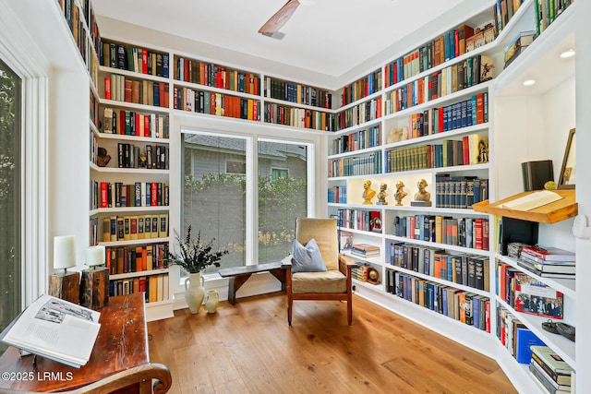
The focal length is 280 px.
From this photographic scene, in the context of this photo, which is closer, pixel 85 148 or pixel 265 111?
pixel 85 148

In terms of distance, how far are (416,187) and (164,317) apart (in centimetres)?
296

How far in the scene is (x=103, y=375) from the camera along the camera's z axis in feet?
3.26

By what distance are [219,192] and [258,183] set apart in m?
0.50

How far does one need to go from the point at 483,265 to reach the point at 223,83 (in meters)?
3.14

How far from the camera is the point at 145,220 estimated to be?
2826 millimetres

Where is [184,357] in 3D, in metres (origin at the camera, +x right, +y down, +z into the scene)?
(-0.85, 1.23, 2.16)

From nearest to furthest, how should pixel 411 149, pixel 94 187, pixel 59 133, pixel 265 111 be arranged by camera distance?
pixel 59 133, pixel 94 187, pixel 411 149, pixel 265 111

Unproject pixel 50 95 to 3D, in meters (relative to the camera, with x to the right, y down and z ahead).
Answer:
(-1.65, -0.68, 1.91)

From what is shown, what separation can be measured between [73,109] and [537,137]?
3340 millimetres

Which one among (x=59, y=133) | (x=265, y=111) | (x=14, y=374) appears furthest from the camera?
(x=265, y=111)

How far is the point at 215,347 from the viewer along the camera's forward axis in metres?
2.30

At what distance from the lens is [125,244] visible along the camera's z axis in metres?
2.72

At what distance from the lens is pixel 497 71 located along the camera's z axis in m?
2.30

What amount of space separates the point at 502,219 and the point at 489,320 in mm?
843

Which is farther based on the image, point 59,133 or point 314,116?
point 314,116

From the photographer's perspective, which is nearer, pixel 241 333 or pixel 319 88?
pixel 241 333

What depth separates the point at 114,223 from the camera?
2.68 metres

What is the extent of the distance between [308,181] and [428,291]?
207cm

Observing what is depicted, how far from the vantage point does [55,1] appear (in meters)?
1.33

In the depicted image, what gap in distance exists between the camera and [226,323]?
2732 millimetres

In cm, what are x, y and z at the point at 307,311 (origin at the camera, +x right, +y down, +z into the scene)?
(13, 121, 300)

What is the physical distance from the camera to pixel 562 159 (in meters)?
1.82
